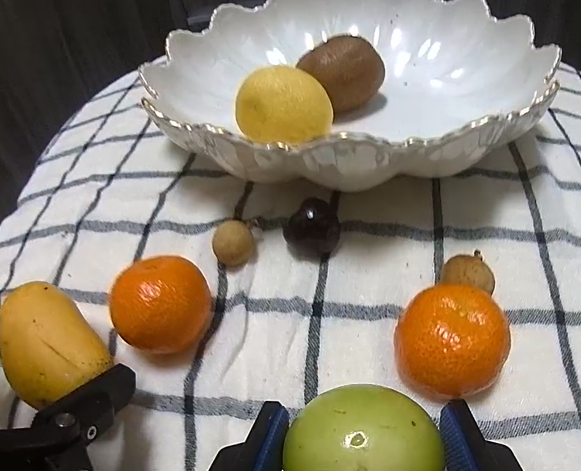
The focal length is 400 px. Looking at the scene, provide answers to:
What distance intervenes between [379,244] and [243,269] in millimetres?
72

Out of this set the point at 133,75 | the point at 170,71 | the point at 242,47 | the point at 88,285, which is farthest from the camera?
the point at 133,75

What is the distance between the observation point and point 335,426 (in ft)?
0.299

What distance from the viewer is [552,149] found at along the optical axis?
24.4 centimetres

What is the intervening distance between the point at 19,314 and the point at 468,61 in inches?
13.75

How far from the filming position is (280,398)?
0.518 ft

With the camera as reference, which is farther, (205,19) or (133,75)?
(205,19)

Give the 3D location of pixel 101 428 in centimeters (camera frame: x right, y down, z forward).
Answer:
(-7.1, 6.4, 12.0)

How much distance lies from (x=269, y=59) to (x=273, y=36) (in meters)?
0.028

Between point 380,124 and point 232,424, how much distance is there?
0.211 meters

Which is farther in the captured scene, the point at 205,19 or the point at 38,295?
the point at 205,19

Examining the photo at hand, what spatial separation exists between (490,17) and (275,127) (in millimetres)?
222

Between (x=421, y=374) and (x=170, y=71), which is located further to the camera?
(x=170, y=71)

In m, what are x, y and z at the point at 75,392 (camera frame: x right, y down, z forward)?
(-0.080, 0.051, 0.121)

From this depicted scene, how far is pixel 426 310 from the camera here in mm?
141

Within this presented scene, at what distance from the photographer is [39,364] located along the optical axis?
134 millimetres

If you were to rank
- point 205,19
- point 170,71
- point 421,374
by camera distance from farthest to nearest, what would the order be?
point 205,19
point 170,71
point 421,374

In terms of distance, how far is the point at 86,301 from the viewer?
212 millimetres

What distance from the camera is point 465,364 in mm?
127

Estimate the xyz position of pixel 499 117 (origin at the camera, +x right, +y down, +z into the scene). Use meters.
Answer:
(0.089, -0.057, 0.157)

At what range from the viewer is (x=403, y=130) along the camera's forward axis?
0.849 feet

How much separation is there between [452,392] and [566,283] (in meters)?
0.098

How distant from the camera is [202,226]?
0.773ft
